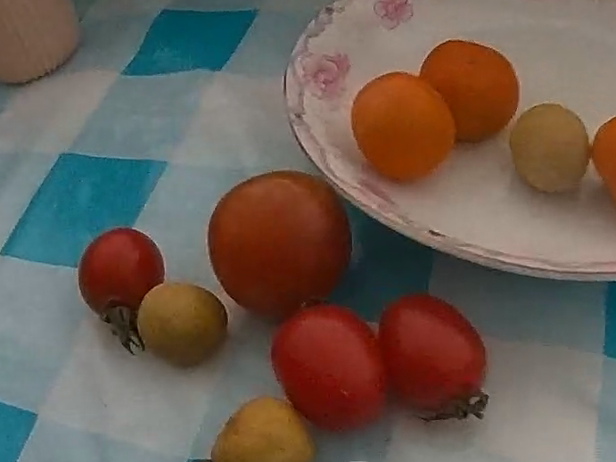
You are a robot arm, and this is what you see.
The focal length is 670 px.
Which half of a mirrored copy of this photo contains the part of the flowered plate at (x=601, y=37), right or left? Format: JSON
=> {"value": "left"}
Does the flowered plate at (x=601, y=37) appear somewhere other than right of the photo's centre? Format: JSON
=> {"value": "no"}
